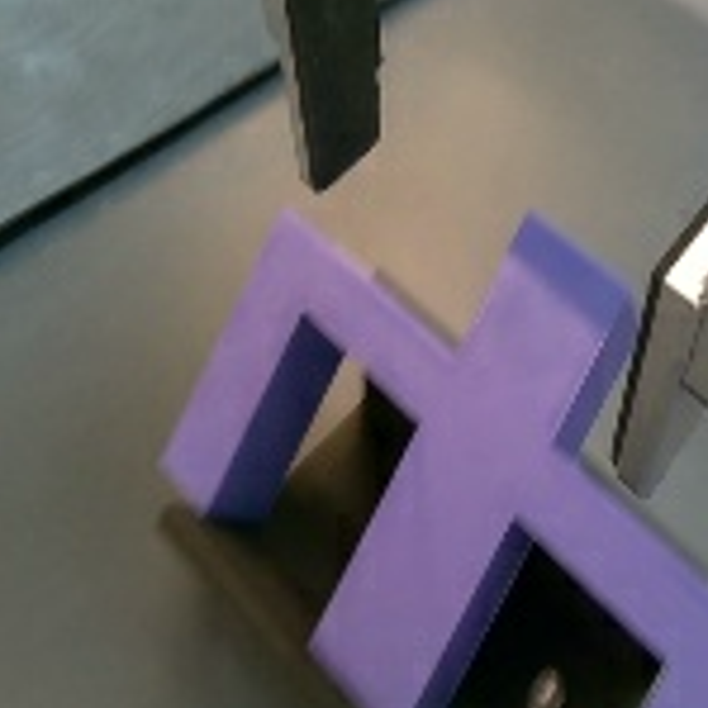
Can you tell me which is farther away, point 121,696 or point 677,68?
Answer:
point 677,68
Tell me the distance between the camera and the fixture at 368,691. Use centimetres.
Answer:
18.1
